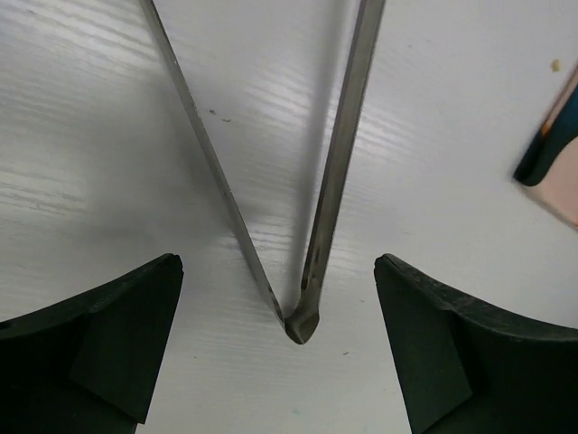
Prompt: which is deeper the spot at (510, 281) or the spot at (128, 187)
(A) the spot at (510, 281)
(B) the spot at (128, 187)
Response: A

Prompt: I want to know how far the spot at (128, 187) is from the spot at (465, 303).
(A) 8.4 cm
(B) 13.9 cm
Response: B

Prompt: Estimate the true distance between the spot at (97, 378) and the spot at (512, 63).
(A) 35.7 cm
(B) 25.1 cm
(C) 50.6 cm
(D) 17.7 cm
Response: B

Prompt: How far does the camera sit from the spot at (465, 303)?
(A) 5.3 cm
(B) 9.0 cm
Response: B

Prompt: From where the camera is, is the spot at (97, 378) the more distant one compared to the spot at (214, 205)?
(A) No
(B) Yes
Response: A

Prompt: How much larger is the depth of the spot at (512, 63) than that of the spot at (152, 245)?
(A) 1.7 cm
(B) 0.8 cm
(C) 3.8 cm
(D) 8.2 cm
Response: C

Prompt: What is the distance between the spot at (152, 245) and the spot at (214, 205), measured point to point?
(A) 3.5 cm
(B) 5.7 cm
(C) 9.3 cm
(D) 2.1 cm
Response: A

